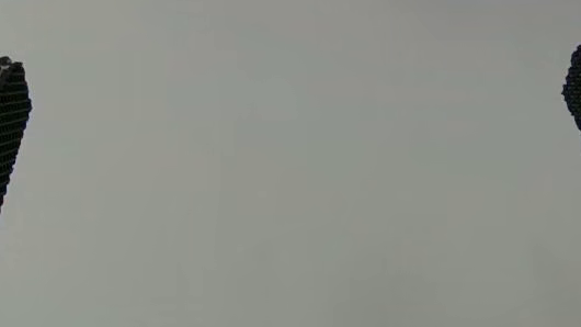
Which sits further from the lens, the spot at pixel column 224, row 2 or the spot at pixel column 49, row 106? -> the spot at pixel column 224, row 2
For this photo, is the spot at pixel column 470, row 91 or the spot at pixel column 275, row 303 closer to the camera? -> the spot at pixel column 275, row 303
Which one is deeper in the image, the spot at pixel column 257, row 76 or the spot at pixel column 340, row 7? -> the spot at pixel column 340, row 7
Report the depth value at the spot at pixel column 92, row 48. Round it. Say it as you would aloud. -> thirty-five centimetres
What's the spatial distance between the spot at pixel column 340, row 7 and the spot at pixel column 257, row 76? Round it. Say it as you would aloud. -> nine centimetres
